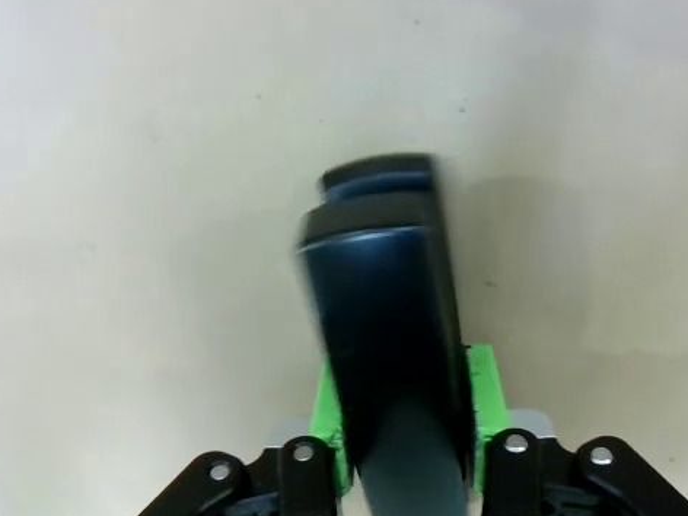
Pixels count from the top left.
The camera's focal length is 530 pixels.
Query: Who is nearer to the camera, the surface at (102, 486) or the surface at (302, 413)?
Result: The surface at (302, 413).
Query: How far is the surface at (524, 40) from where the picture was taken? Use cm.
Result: 13.0 cm.
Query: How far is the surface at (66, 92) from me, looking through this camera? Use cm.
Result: 17.2 cm.
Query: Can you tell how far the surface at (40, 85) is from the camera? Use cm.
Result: 17.5 cm.
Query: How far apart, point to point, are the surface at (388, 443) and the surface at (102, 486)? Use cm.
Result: 18.3 cm.
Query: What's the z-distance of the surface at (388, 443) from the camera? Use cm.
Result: 12.2 cm.
